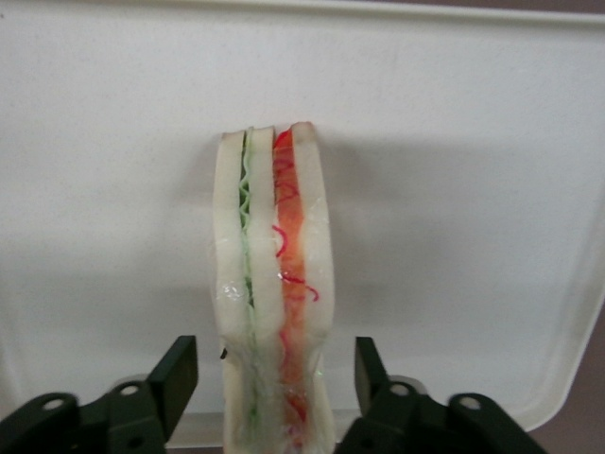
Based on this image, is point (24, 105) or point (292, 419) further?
point (24, 105)

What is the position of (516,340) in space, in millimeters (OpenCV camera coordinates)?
(144, 74, 247)

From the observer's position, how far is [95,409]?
0.109 meters

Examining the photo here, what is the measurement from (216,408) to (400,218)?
0.177 metres

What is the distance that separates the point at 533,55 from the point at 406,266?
0.126 m

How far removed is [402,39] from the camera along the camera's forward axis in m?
0.174

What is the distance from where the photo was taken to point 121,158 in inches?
7.31

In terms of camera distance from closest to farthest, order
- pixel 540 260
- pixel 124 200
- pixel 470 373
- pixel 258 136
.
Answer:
pixel 258 136 < pixel 124 200 < pixel 540 260 < pixel 470 373

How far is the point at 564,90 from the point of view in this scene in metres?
0.188

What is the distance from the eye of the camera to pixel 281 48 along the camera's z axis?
6.77 inches

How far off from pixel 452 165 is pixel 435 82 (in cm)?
4.4

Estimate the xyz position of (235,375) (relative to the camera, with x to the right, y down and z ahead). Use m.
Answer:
(-0.027, 0.056, 0.143)

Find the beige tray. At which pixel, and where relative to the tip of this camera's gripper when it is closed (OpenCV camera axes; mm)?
(454, 189), offset (95, -76, 40)

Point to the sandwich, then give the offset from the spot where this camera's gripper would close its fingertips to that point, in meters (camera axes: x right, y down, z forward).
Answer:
(274, 283), offset (0.001, -0.034, -0.030)

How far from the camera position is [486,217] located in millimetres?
211

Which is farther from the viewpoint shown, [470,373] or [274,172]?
[470,373]

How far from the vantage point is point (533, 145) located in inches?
7.78

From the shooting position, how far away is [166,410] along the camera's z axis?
11.9 centimetres

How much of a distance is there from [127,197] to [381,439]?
170 mm
